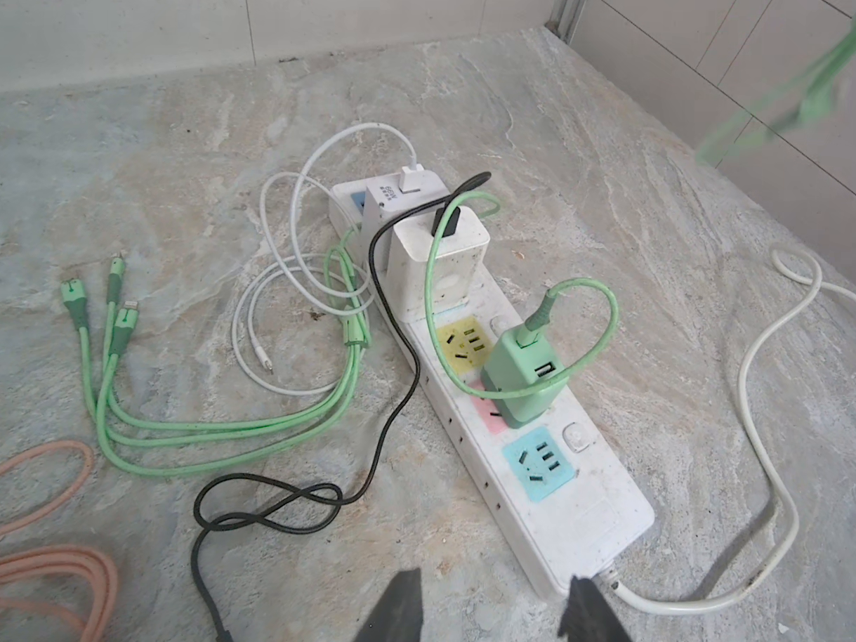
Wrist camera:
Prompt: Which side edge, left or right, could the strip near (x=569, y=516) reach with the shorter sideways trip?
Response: right

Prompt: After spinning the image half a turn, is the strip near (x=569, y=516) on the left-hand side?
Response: yes

